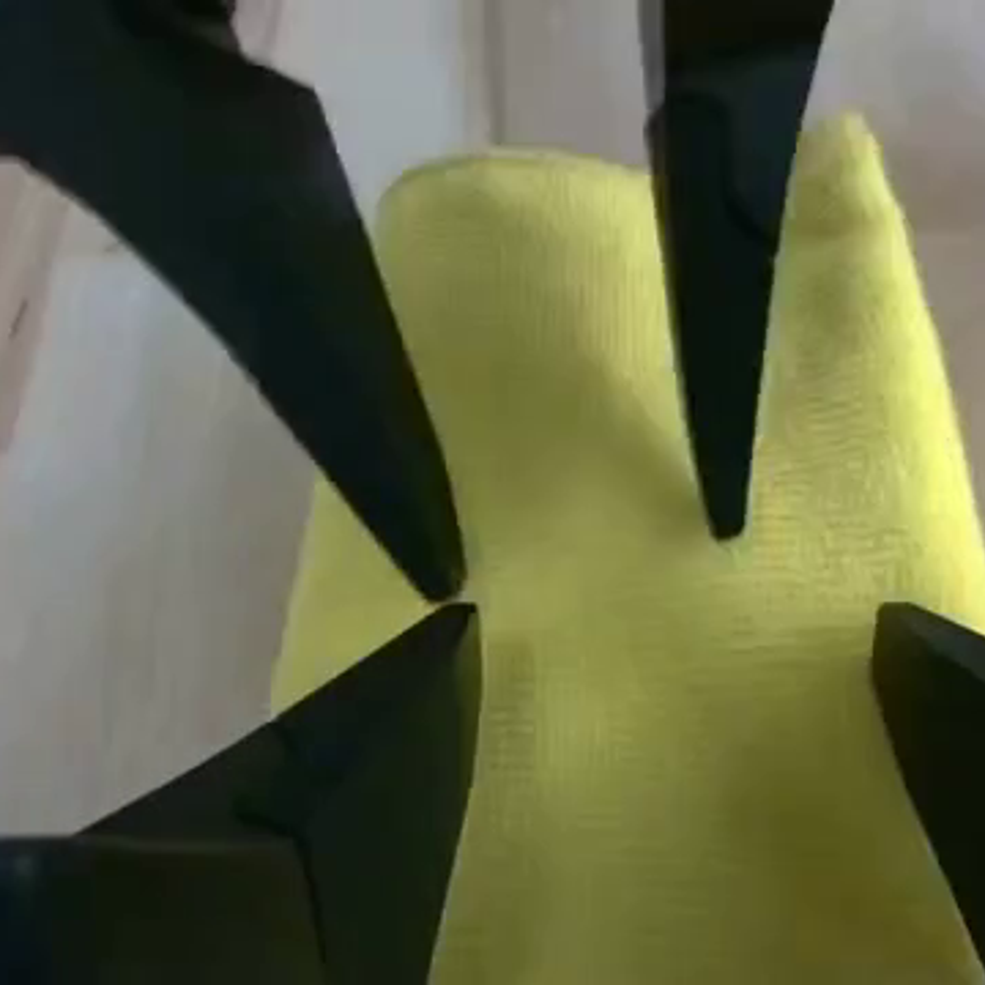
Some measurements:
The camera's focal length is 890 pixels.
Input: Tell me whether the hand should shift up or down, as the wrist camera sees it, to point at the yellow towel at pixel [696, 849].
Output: down
